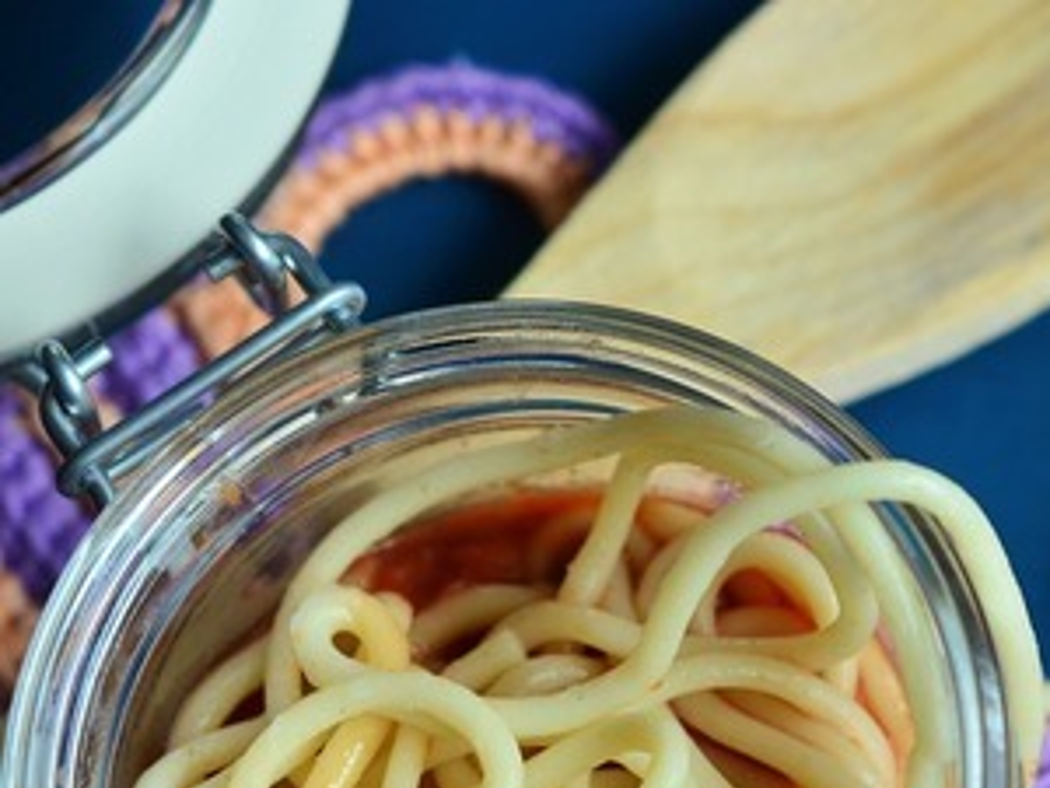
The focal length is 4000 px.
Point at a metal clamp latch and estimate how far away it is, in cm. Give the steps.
Pixel: (194, 394)
Edges: (54, 446), (320, 264)
Span in the image = √((320 - 54)² + (446 - 264)²) = 322 px
Actual span ≈ 2.8 cm
Distance = focal length × actual span / span in the image = 4000 × 2.8 / 322 = 34.8 cm
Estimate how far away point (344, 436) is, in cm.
34.7
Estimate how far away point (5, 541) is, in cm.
38.3
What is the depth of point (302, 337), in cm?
34.8
